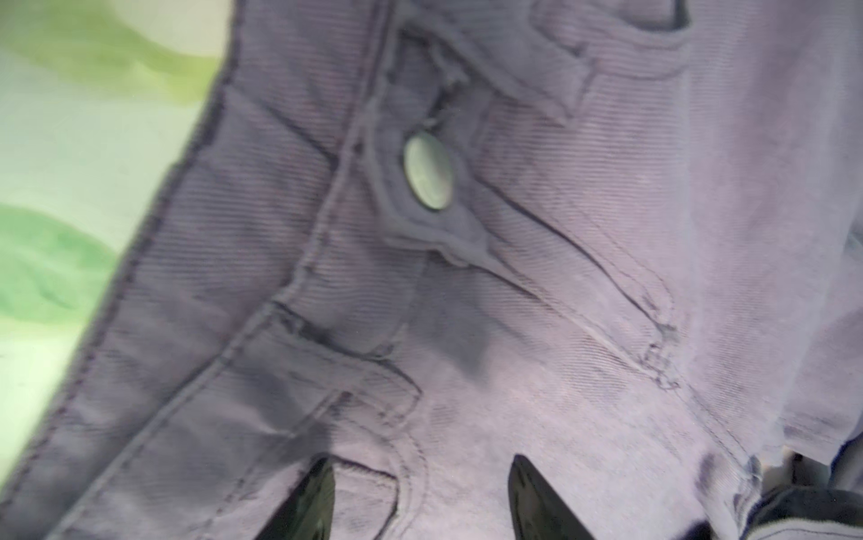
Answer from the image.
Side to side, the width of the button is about 15mm.
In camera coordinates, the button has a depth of 93mm.
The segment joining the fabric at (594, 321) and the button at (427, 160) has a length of 102mm.
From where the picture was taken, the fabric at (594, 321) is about 137mm away.
